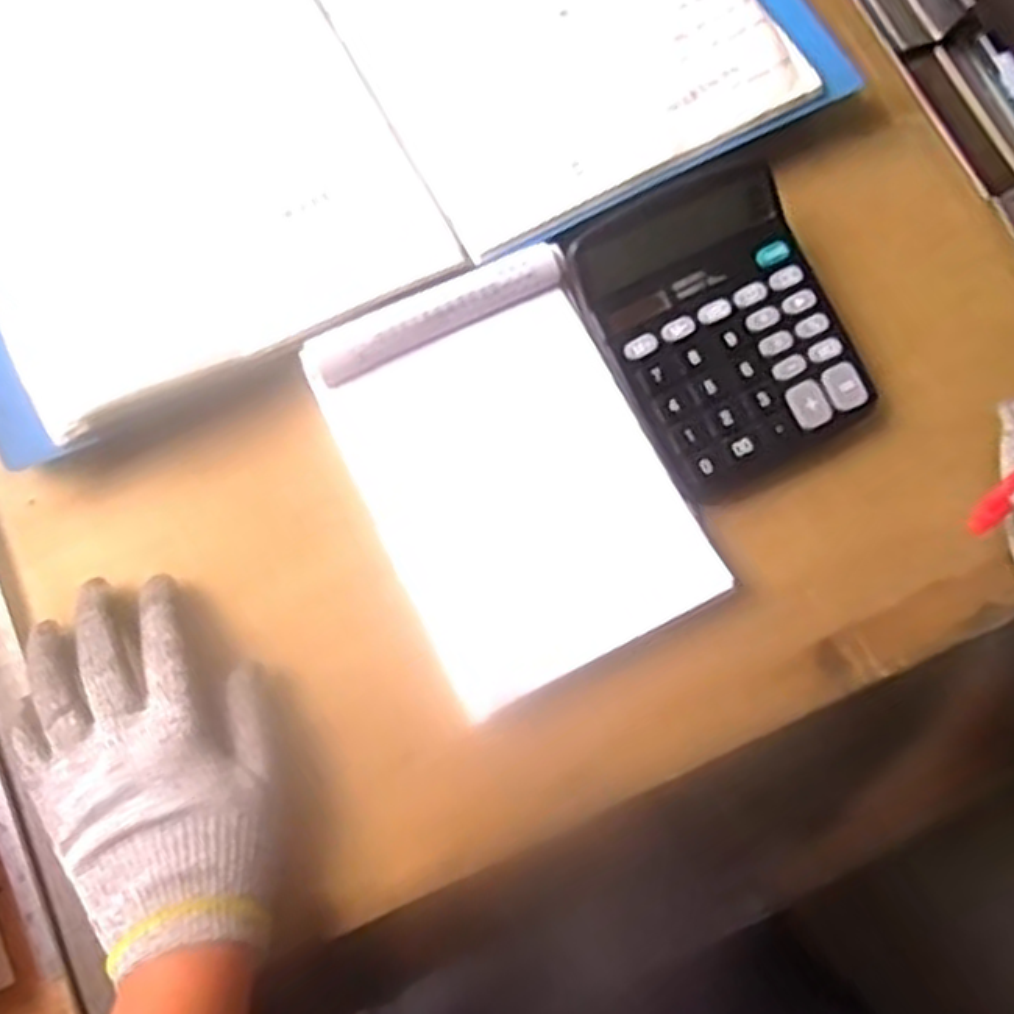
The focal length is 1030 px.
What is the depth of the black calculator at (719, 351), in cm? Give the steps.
Endpoints: (656, 194), (792, 465)
Physical span ≈ 15.1 cm
Span in the image = √((792 - 656)² + (465 - 194)²) = 303 px
Depth = focal length · physical span / span in the image = 1030 · 15.1 / 303 = 51.3 cm
